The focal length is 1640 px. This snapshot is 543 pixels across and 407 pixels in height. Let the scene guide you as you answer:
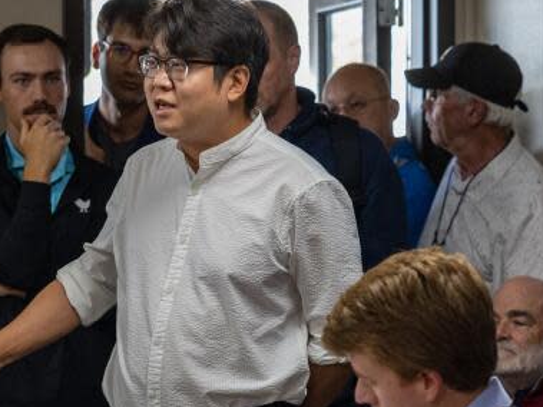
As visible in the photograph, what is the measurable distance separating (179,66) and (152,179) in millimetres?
260

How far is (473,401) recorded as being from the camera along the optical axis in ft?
7.51

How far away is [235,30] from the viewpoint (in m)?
3.03

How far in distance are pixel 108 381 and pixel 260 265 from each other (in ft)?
1.30

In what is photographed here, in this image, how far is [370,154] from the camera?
413 centimetres

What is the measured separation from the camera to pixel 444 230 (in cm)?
458

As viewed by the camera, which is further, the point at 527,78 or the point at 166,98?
the point at 527,78

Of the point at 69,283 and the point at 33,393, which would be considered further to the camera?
the point at 33,393

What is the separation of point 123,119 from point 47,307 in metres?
1.38

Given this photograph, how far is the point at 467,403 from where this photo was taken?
7.53 ft

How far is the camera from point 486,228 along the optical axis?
4.46m

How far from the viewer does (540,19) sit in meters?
4.77

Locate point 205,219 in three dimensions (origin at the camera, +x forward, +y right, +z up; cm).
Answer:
(304, -12, -3)

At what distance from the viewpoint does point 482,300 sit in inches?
90.7

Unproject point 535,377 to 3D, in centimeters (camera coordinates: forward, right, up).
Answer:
(399, 64, -42)

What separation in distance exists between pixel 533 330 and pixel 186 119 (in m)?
1.35

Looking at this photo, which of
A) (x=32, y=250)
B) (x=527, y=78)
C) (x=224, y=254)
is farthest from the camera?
(x=527, y=78)

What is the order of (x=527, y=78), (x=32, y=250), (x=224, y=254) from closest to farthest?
(x=224, y=254) → (x=32, y=250) → (x=527, y=78)

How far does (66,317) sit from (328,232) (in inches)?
22.7

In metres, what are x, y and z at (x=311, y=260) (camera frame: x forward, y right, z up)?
(3.02, 0.07, -0.10)

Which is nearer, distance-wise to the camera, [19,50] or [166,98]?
[166,98]

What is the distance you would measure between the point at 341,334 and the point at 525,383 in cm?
172

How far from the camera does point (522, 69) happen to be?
16.0ft
